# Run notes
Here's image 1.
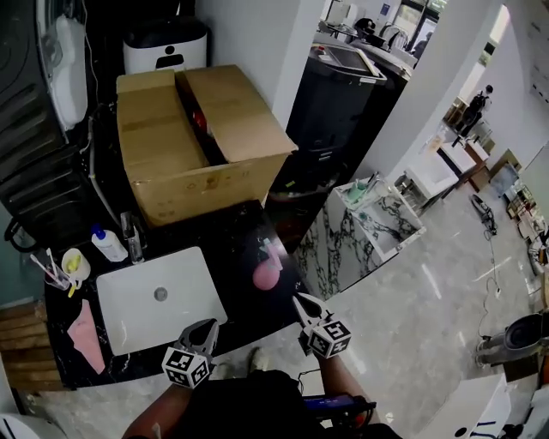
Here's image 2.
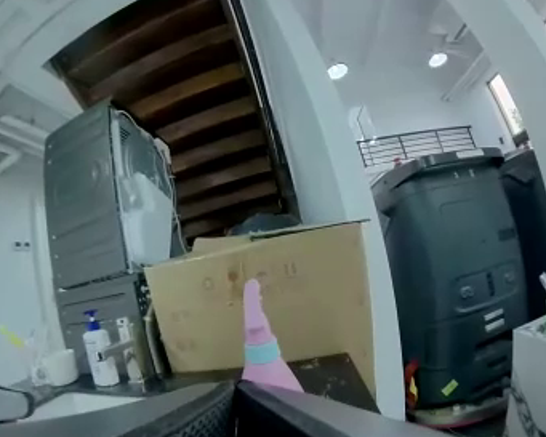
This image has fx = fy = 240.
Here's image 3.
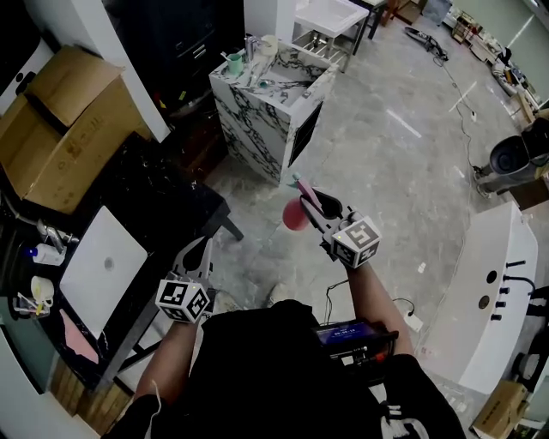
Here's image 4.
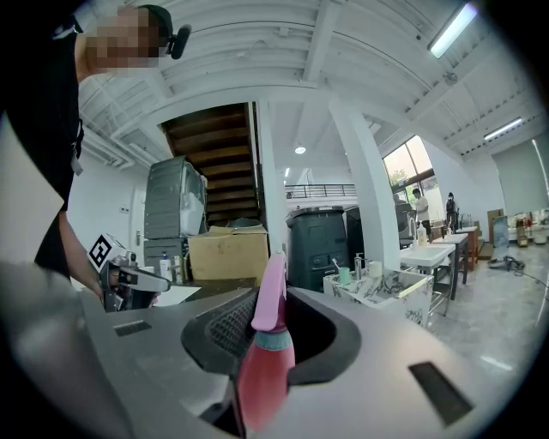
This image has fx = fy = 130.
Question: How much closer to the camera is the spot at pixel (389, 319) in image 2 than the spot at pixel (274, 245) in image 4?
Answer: 351 mm

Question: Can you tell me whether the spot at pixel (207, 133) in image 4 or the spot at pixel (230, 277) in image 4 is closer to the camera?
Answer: The spot at pixel (230, 277) in image 4

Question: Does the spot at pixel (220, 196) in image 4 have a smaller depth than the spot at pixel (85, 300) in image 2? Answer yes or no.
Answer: No

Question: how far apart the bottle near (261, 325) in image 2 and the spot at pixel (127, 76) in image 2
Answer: Approx. 1974 mm

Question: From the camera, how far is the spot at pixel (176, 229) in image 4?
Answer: Approx. 1009 mm

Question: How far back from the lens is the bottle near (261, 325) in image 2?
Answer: Approx. 186 mm

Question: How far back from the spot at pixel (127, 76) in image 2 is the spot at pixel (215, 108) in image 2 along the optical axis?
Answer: Approx. 366 mm

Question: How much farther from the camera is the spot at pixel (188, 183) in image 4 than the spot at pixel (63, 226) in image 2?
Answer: 298 mm

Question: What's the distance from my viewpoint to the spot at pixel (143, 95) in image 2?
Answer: Approx. 1630 mm

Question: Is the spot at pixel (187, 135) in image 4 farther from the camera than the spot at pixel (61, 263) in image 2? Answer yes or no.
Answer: Yes

